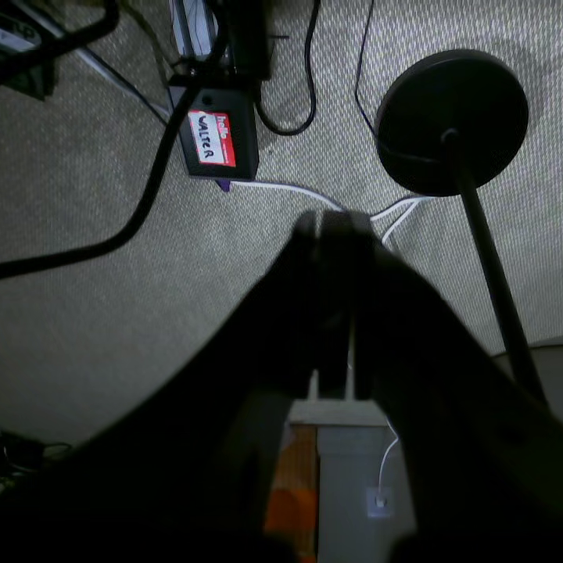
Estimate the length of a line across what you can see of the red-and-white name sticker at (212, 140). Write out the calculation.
Real size ≈ 6.7 cm
Edge pixels: (208, 112), (216, 164)
Size in the image = sqrt((216 - 208)^2 + (164 - 112)^2) = 53 px
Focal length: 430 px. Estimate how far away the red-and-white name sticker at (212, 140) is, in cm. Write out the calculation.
Distance = focal length * real size / size in the image = 430 * 6.7 / 53 = 54.4 cm
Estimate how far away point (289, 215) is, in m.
0.76
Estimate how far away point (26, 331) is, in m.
1.03
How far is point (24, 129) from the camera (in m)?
0.63
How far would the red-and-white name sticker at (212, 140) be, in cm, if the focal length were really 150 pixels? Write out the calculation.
Distance = focal length * real size / size in the image = 150 * 6.7 / 53 = 19.0 cm
